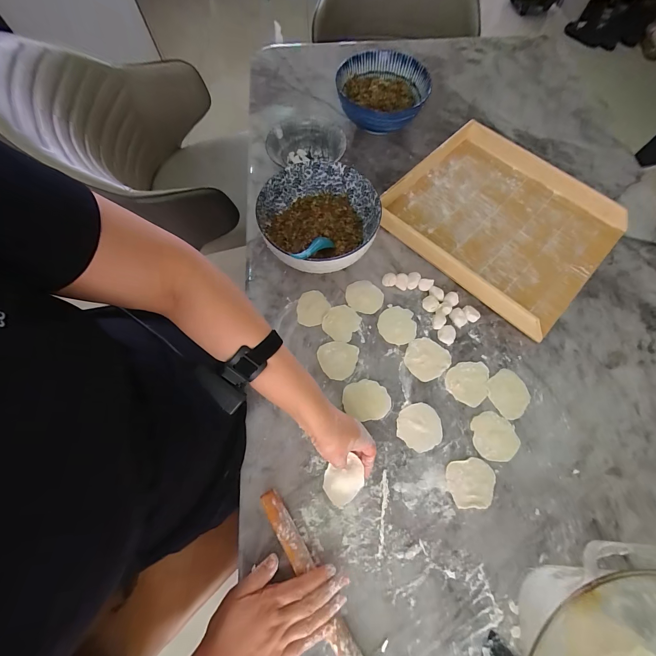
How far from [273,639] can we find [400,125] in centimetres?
87.9

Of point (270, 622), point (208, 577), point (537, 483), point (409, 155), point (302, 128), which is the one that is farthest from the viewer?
point (409, 155)

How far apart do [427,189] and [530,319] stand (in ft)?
1.108

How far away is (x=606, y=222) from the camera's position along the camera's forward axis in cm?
61.2

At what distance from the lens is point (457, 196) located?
2.089ft

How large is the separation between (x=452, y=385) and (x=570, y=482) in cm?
21.4

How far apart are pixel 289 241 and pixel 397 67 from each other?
0.494 metres

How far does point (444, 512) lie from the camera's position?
0.439 m

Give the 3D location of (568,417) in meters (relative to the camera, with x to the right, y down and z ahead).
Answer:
(0.391, 0.145, 0.488)

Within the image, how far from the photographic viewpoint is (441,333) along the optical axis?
53.4 cm

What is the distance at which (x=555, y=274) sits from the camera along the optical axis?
1.875 feet

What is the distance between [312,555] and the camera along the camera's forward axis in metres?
0.421

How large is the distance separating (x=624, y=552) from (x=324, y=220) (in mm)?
612

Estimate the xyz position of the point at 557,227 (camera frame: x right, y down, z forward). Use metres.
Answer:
(0.465, -0.203, 0.608)

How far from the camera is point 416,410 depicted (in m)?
0.491

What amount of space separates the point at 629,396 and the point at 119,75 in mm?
1369

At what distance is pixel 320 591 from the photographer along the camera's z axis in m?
0.374

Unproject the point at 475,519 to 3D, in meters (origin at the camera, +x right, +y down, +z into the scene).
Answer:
(0.215, 0.279, 0.436)

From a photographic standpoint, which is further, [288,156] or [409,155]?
[409,155]

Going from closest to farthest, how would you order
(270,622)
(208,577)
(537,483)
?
(270,622), (537,483), (208,577)

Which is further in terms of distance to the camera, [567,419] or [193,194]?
[193,194]

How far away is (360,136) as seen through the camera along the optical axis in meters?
0.682

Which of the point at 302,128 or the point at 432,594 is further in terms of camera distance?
the point at 302,128
